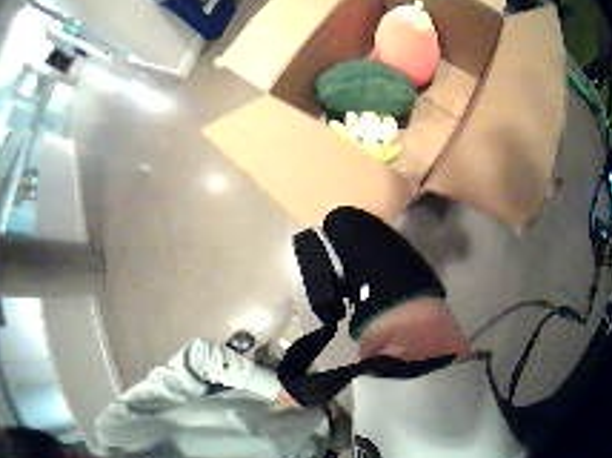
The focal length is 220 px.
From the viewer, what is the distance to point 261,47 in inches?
8.88

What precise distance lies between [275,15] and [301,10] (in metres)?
0.038

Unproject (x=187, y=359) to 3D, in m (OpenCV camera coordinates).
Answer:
(-0.274, 0.340, 0.469)

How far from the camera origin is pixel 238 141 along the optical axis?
0.194 metres

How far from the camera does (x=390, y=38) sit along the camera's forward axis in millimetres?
231

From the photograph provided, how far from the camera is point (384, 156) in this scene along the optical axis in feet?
0.923

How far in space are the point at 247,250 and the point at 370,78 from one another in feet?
3.699

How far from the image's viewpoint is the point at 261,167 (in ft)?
0.610

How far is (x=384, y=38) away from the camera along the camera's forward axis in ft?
0.778

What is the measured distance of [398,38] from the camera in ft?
0.734

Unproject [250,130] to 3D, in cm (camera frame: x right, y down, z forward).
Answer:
(-5.4, -9.9, 20.2)

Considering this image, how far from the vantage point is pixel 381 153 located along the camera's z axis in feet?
0.917

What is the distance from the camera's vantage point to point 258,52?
0.745 feet

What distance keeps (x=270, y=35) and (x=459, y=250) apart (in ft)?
1.340

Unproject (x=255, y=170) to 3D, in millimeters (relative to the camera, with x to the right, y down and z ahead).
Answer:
(-43, -51, 184)

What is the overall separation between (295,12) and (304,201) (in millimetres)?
266
